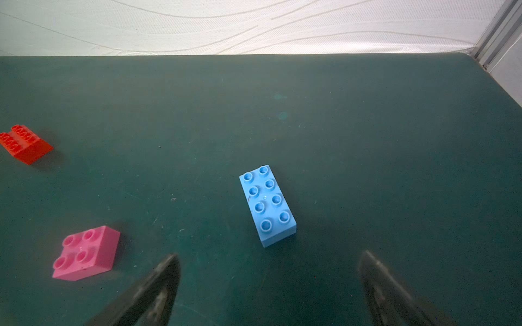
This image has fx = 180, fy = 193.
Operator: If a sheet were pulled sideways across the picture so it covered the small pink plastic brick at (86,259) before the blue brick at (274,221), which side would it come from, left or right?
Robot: left
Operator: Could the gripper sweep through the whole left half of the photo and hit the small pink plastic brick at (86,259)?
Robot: yes
